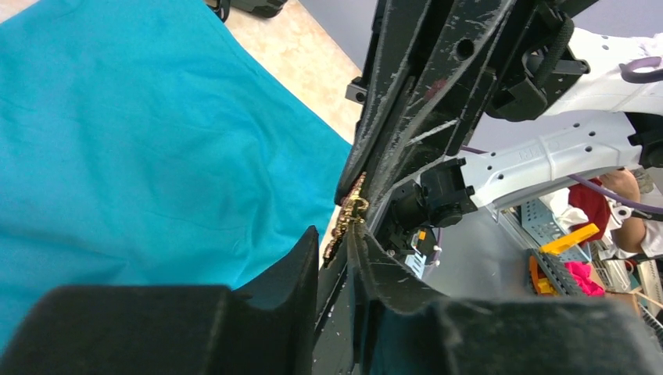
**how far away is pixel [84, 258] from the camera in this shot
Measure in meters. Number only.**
0.296

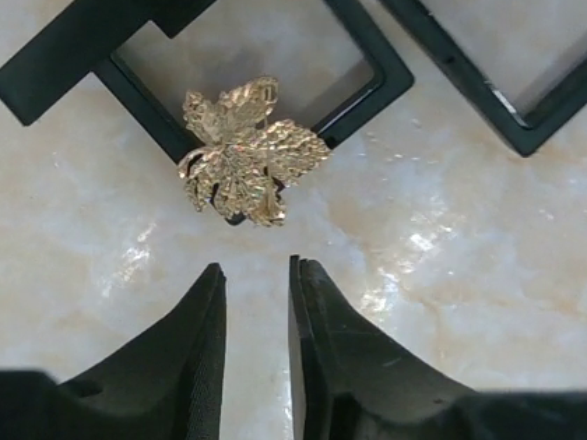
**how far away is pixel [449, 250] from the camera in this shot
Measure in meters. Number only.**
0.205

